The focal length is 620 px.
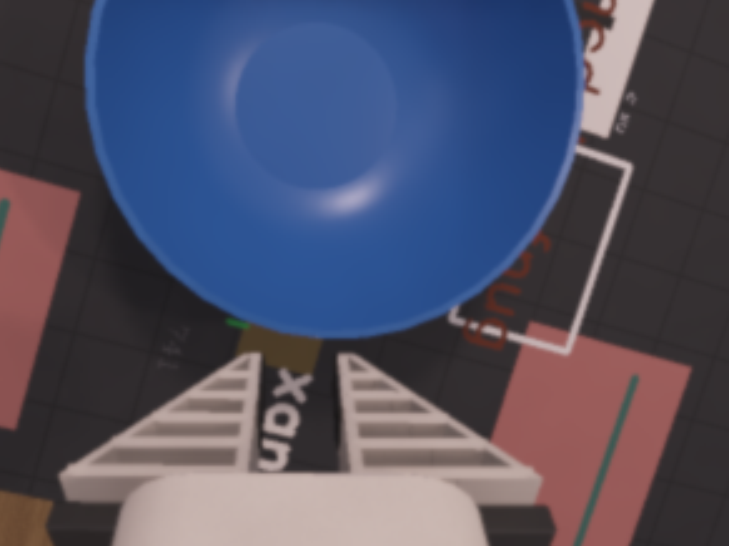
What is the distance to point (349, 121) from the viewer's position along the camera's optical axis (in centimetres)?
27.8

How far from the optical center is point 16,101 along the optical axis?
0.24 m

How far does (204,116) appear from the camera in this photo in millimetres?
257

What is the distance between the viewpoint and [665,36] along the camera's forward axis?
31.5 cm

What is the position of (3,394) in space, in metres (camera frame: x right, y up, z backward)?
(-0.160, -0.054, -0.262)

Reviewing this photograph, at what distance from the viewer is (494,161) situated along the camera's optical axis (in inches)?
10.50

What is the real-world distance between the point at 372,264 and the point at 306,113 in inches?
2.87

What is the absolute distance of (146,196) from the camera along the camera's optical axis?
220 millimetres

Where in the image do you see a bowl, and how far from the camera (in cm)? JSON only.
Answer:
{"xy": [334, 76], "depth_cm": 27.3}

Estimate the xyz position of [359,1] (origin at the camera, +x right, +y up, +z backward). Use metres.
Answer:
(-0.003, 0.119, -0.268)

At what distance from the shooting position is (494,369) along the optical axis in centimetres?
32.1

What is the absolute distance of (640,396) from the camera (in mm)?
344
